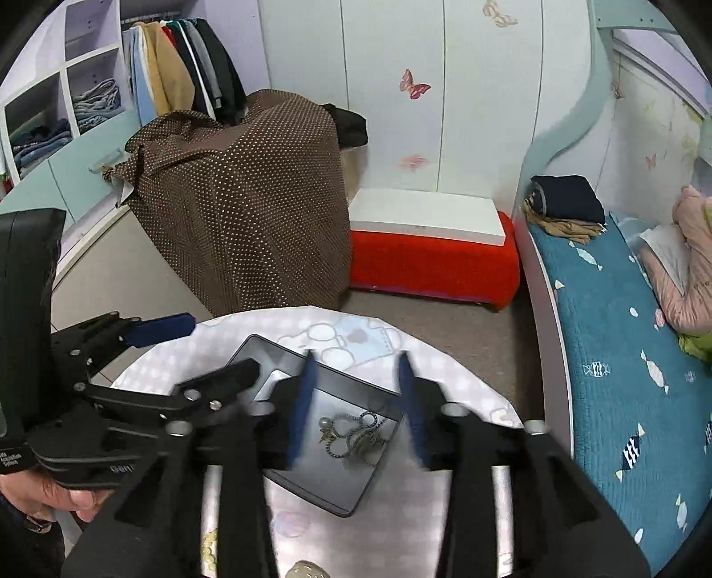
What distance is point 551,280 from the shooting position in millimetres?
711

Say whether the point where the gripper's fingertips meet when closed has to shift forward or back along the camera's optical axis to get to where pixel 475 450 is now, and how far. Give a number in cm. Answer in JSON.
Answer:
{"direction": "back", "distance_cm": 7.0}

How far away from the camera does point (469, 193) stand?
3.688ft

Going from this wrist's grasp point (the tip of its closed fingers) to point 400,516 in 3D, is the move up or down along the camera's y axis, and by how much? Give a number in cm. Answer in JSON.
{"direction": "down", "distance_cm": 14.7}

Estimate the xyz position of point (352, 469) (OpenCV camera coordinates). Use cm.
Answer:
(-0.3, 15.3, 19.7)

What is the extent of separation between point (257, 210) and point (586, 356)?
870mm

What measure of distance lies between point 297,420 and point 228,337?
0.871 ft

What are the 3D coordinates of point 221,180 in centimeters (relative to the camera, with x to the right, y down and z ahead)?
(-27.7, -22.6, 49.0)

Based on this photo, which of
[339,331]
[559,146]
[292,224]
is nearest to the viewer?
[339,331]

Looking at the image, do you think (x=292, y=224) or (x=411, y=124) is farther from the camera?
(x=411, y=124)

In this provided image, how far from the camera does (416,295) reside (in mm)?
1250

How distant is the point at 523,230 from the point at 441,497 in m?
1.092

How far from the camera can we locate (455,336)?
3.562ft

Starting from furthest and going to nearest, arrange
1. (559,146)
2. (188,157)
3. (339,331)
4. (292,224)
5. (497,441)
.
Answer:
1. (559,146)
2. (292,224)
3. (188,157)
4. (339,331)
5. (497,441)

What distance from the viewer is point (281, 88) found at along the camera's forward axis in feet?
3.108

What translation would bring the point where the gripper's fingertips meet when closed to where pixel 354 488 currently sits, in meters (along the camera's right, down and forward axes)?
(-0.002, 0.129, 0.056)

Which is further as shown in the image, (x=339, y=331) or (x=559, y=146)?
(x=559, y=146)

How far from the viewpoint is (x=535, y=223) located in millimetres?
880

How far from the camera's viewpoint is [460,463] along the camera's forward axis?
0.056m

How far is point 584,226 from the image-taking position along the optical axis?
0.762 meters

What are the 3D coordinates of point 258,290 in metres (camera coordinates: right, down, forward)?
(-0.247, 0.001, 0.671)

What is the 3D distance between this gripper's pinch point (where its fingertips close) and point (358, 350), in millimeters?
157

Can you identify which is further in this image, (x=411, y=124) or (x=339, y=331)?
(x=411, y=124)

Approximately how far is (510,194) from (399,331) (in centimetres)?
111.8

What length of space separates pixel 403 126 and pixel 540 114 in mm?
601

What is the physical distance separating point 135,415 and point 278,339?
228mm

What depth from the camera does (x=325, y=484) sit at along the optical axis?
18.9cm
